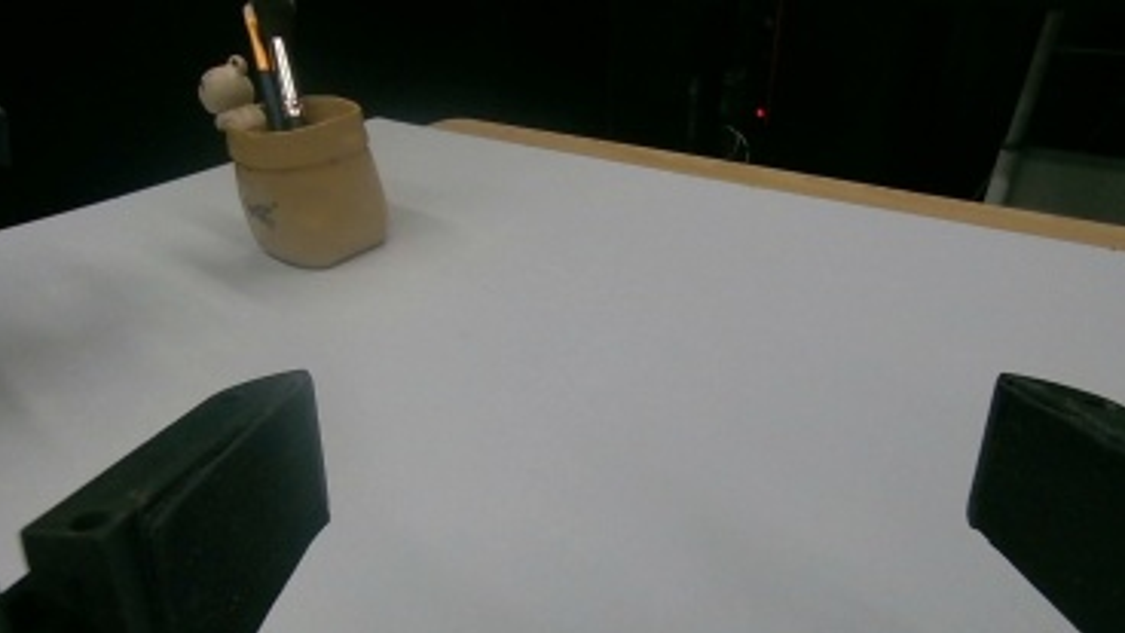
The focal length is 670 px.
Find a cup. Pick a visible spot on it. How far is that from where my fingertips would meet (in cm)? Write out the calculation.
Where the fingertips would meet: at (638, 418), depth ≈ 11.2 cm
Cup: at (310, 191), depth ≈ 34.9 cm
Ahead = object depth - fingertip depth = 34.9 - 11.2 = 23.7 cm
Right of the fingertips ≈ -15.4 cm
Down from the fingertips ≈ -10.2 cm
Total distance = √(ahead² + right² + down²) = √(23.7² + (-15.4)² + (-10.2)²) = 30.0 cm
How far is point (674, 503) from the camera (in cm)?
21.0
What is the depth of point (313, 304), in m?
0.337
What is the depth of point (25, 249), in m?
0.413
